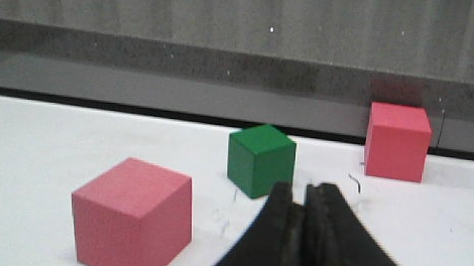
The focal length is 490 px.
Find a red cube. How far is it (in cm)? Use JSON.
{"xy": [131, 214], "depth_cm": 33.0}
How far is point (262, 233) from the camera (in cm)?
9.5
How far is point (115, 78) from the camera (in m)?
0.597
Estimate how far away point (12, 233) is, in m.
0.389
